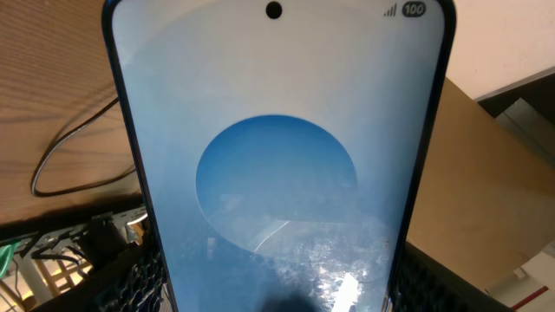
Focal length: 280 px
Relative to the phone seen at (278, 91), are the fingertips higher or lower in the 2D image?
lower
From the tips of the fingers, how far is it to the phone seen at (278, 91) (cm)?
5.7 centimeters
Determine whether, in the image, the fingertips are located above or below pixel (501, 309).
above
